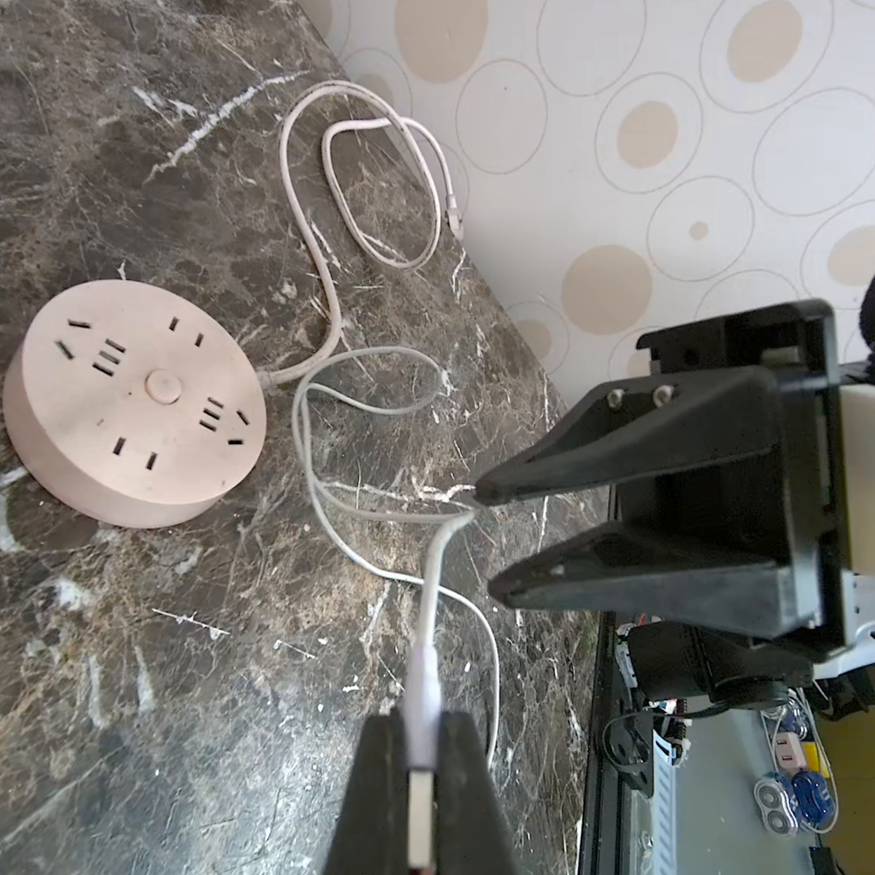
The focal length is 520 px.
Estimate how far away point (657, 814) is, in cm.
43.2
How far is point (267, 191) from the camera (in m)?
0.377
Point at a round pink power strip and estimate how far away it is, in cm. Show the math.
Location: (133, 394)
Endpoints: (82, 511), (190, 302)
Size in the image = √((190 - 82)² + (511 - 302)²) = 235 px
Real size ≈ 10.2 cm
Depth = focal length · real size / size in the image = 520 · 10.2 / 235 = 22.6 cm
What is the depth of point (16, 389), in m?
0.189
